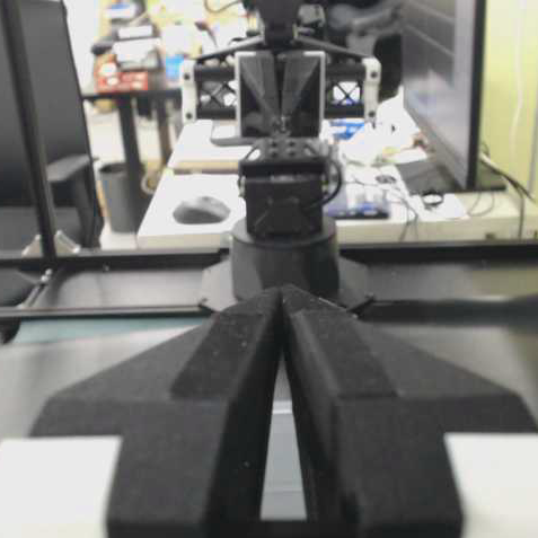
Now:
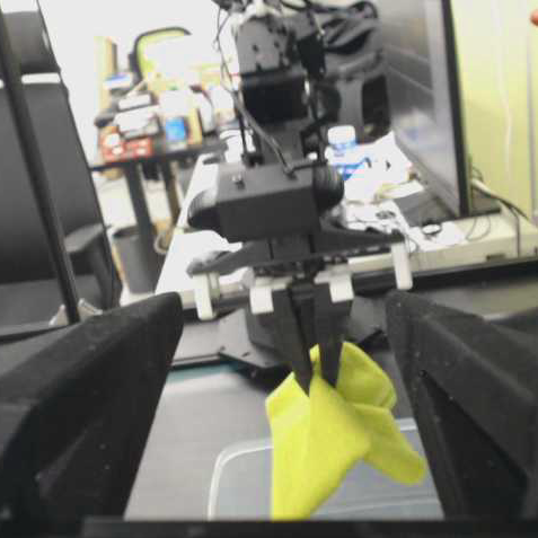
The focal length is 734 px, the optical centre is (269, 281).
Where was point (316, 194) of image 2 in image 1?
moved
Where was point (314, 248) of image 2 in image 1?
moved
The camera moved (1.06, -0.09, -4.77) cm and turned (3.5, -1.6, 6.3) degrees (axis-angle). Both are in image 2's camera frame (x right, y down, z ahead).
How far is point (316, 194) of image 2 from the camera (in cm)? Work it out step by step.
Match in image 1: it moved, so can't triangulate
Depth by eye ≈ 45.7 cm
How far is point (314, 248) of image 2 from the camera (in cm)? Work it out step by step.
Match in image 1: it moved, so can't triangulate
Depth by eye ≈ 47.1 cm
